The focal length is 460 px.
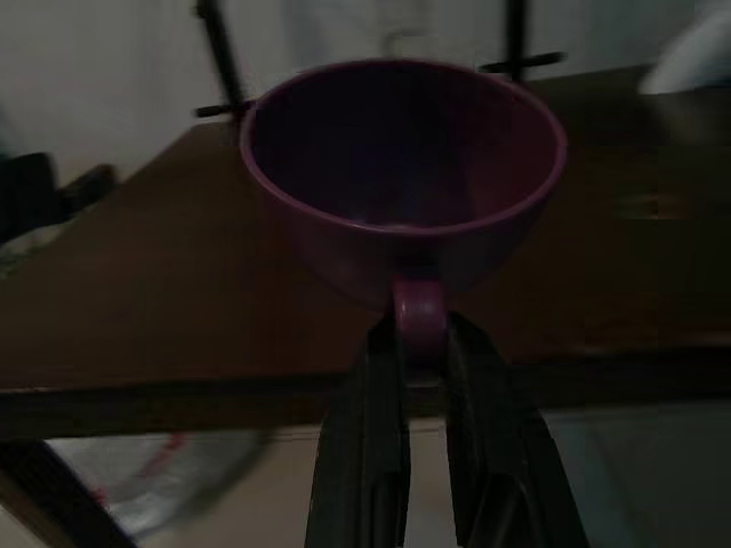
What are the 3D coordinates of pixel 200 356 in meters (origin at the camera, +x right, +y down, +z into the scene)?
(-0.109, 0.058, 0.302)

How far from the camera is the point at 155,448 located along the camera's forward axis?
88.3cm

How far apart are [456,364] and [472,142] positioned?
0.09 meters

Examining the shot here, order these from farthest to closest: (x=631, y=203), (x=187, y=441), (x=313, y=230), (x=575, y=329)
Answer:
(x=187, y=441), (x=631, y=203), (x=575, y=329), (x=313, y=230)

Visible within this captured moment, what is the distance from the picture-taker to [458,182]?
15.8 centimetres

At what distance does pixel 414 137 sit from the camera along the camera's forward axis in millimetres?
157

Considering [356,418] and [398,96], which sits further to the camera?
[398,96]

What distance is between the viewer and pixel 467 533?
7.4 cm

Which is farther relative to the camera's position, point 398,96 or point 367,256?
point 398,96

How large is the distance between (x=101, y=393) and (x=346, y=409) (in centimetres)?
27.9

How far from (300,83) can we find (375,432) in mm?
101

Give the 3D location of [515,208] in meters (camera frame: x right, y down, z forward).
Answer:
(0.032, -0.013, 0.100)

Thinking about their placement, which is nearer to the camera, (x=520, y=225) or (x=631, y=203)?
(x=520, y=225)

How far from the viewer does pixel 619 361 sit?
24.8 centimetres

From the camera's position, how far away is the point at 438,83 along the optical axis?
0.14 meters

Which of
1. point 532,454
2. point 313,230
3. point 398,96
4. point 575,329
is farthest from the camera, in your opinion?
point 575,329

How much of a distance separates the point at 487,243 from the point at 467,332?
0.069 feet

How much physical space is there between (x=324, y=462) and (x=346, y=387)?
0.02 meters

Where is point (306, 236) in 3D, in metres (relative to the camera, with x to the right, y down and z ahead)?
(-0.014, -0.007, 0.105)

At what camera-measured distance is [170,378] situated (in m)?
0.29

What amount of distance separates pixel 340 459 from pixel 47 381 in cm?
31.8

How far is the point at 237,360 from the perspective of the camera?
0.29 meters

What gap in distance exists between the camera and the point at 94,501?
532 mm
